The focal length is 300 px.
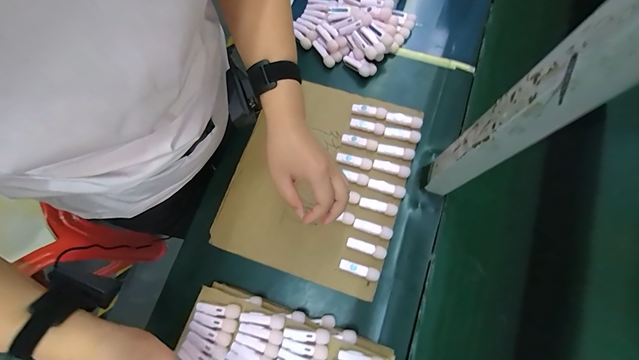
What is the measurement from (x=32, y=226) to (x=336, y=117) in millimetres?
796

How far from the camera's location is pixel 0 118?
0.186 m

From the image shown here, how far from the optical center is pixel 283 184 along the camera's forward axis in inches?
13.98

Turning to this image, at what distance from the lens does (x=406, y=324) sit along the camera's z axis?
480 mm

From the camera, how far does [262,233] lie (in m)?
0.528

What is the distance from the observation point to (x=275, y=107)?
358 mm

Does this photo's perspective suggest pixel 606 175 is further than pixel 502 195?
Yes

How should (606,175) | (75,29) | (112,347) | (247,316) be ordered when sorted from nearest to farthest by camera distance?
1. (75,29)
2. (112,347)
3. (247,316)
4. (606,175)

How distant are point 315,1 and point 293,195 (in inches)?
18.90

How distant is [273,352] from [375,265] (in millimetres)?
197

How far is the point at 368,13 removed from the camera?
586 millimetres

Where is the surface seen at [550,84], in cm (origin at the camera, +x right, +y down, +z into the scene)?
(17.6, -7.2, 23.2)

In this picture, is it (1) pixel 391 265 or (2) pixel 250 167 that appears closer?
(1) pixel 391 265

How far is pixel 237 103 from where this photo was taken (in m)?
0.382

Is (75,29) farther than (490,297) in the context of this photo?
No

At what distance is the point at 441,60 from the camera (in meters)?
0.587

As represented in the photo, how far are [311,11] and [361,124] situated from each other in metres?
0.276

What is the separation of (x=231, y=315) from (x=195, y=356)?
0.228ft

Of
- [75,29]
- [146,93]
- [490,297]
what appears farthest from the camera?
[490,297]

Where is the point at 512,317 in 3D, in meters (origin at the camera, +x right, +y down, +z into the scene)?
(0.303, 0.216, 0.480)

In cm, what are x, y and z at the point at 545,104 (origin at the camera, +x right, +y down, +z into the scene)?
(18.2, -6.1, 24.5)

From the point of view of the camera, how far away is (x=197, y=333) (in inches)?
17.33

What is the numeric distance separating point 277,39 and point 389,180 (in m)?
0.292
